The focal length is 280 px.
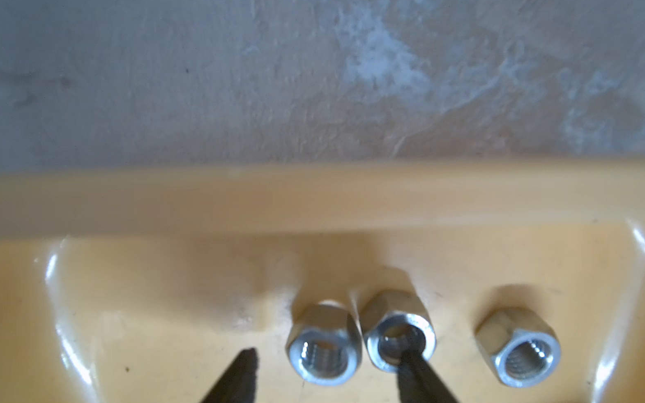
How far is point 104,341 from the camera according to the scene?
98mm

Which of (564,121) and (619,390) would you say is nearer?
(564,121)

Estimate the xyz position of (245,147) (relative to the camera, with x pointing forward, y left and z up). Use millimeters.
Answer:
(83, 23, 15)

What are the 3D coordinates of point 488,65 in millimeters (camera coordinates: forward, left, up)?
(78, -47, 36)

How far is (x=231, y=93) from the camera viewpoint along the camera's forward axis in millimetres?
80

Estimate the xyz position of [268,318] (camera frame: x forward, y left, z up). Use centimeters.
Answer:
(9.5, 1.9, -3.8)

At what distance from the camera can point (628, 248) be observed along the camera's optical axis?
8.9 cm

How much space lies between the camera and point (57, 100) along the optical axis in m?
0.08

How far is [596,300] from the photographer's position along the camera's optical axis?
9.4 centimetres

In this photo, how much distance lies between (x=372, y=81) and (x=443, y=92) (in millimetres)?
21

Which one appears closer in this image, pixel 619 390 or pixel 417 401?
pixel 417 401

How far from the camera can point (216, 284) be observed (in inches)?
3.58

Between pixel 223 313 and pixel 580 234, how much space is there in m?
0.12

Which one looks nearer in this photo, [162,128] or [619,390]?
[162,128]

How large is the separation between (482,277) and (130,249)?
4.51 inches

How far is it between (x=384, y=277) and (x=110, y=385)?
0.11m

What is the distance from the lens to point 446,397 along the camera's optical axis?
68mm

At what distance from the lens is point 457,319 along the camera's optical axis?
0.10 meters

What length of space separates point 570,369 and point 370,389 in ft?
0.26

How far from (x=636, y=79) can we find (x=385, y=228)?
0.09 meters

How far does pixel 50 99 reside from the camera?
3.20 inches
